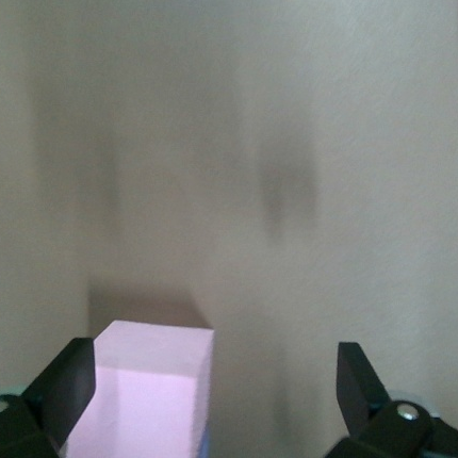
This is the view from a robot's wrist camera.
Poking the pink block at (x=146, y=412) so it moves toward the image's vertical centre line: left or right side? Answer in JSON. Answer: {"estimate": "left"}
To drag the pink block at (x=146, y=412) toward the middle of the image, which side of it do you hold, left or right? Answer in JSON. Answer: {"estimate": "right"}
